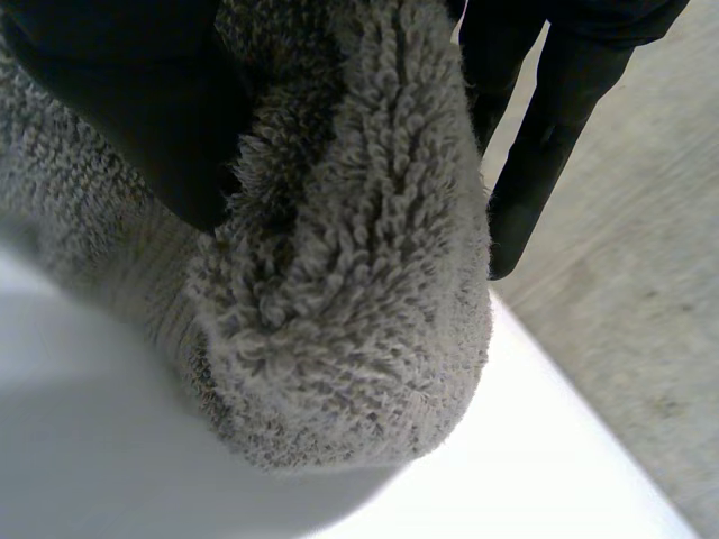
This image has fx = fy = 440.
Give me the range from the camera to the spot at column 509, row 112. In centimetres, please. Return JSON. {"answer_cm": 69}
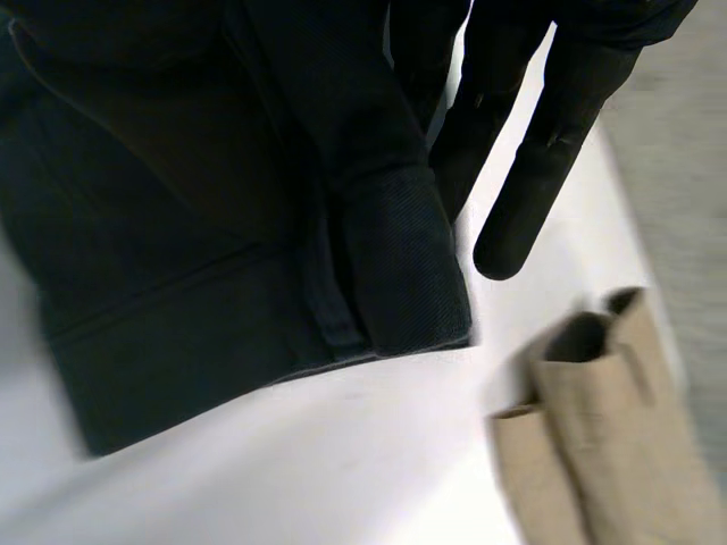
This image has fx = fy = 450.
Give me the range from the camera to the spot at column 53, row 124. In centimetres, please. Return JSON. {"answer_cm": 16}
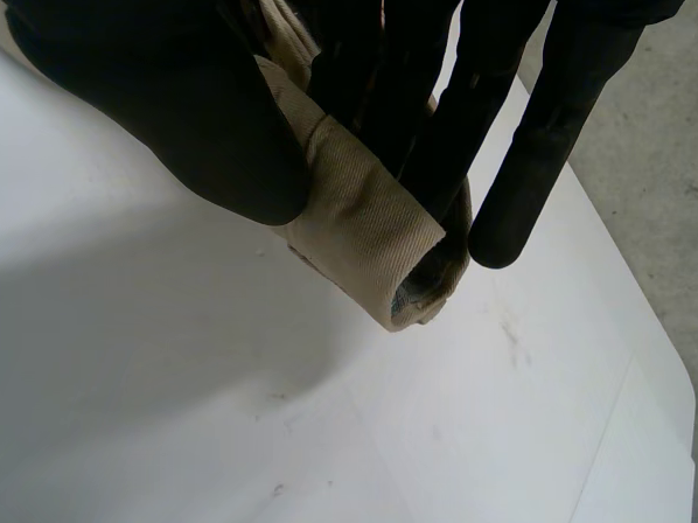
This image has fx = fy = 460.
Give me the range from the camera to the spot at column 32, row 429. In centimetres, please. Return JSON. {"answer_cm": 13}
